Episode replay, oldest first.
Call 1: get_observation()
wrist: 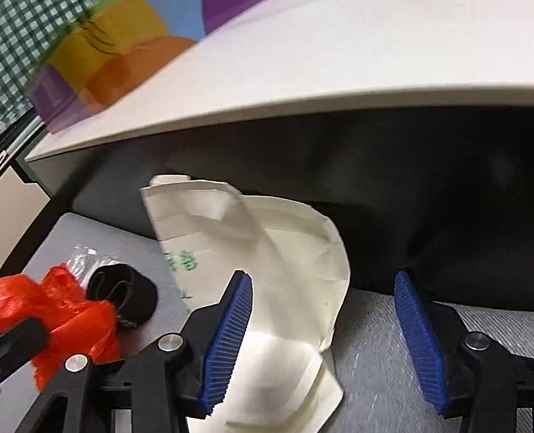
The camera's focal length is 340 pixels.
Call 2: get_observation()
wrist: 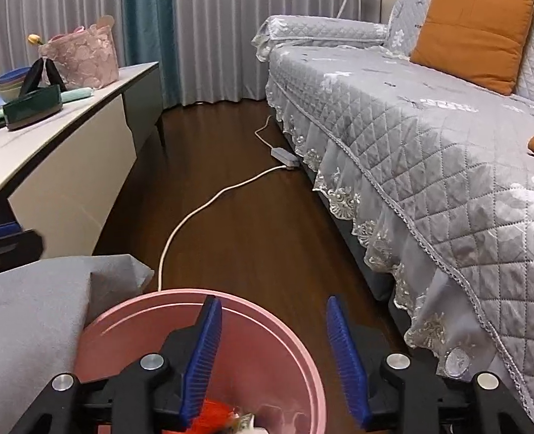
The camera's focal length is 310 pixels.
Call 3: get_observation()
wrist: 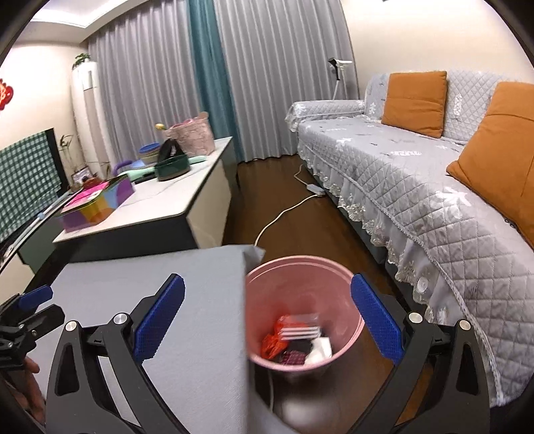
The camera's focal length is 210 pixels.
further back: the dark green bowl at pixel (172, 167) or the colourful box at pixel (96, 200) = The dark green bowl
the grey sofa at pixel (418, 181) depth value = 37.5 centimetres
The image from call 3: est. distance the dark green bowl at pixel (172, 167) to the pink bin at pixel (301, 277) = 55.7 centimetres
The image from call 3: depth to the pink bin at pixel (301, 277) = 44.5 centimetres
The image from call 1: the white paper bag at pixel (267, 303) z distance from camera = 13.9 centimetres
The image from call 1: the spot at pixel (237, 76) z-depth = 12.3 centimetres
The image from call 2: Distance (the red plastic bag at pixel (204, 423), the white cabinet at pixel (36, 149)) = 43.7 centimetres
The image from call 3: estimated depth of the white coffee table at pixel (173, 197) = 50.2 centimetres
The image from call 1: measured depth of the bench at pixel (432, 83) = 6.3 centimetres
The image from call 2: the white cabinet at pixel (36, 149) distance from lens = 33.8 centimetres
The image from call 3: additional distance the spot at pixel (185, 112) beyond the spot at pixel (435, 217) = 155.5 centimetres
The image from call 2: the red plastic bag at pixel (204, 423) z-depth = 33.8 centimetres
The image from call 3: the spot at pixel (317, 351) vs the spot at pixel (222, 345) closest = The spot at pixel (222, 345)
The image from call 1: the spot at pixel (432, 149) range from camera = 7.3 centimetres
